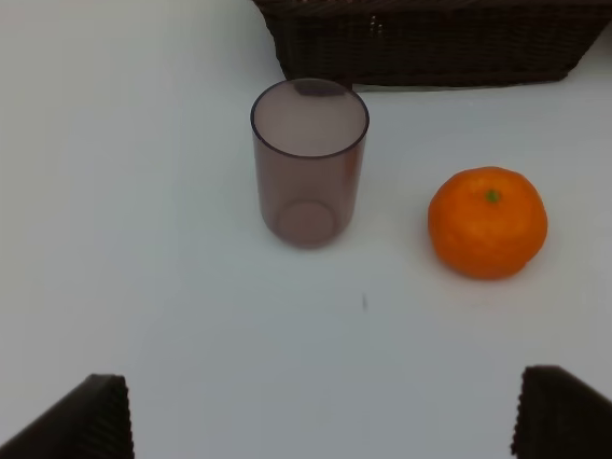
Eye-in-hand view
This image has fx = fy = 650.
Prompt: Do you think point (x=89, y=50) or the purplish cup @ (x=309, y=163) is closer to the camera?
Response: Should be the purplish cup @ (x=309, y=163).

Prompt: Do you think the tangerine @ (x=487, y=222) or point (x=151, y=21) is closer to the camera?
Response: Should be the tangerine @ (x=487, y=222).

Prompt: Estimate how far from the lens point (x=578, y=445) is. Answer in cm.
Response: It's roughly 9.7 centimeters from the lens.

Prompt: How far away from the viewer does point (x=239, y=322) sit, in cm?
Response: 41.1 centimeters from the camera.

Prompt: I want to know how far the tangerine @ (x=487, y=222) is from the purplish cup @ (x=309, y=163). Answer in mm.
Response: About 119 millimeters apart.

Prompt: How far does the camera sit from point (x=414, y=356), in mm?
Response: Roughly 401 millimeters from the viewpoint.

